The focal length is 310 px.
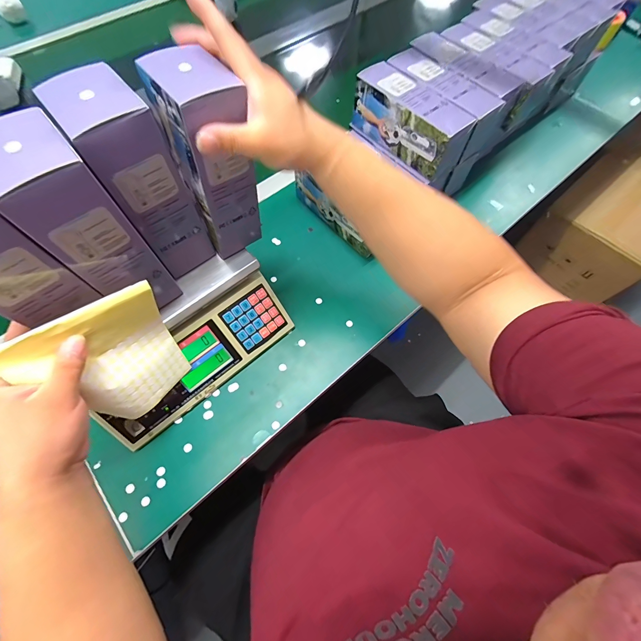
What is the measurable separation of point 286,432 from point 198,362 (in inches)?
9.21

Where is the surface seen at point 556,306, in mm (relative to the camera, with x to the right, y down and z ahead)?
(205, -13, 272)

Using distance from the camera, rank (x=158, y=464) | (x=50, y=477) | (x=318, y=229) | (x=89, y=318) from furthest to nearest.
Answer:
(x=318, y=229), (x=158, y=464), (x=89, y=318), (x=50, y=477)

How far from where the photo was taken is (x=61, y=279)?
0.933ft

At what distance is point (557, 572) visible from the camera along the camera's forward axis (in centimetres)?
17.6

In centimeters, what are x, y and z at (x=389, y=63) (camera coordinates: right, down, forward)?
(11.6, -42.9, 52.5)

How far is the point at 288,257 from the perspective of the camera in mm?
548

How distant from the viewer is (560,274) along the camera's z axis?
1.103 meters

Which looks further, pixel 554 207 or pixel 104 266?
pixel 554 207

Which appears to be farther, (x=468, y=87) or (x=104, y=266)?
(x=468, y=87)

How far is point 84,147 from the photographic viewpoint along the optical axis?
0.249m

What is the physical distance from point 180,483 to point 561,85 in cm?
100.9

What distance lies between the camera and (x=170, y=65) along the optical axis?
0.921 ft

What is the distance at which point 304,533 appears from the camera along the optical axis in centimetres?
34.4

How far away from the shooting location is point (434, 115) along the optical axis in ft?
1.538

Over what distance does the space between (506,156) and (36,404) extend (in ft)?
2.794

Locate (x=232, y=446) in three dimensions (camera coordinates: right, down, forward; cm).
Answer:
(-11.7, 16.9, 42.1)

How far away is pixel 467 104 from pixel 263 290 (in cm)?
41.5

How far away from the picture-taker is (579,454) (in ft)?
0.650

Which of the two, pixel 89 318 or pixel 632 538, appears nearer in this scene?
pixel 632 538

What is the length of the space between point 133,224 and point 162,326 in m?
0.116

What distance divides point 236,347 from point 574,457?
14.91 inches

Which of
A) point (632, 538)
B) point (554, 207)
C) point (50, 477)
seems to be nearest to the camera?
point (632, 538)
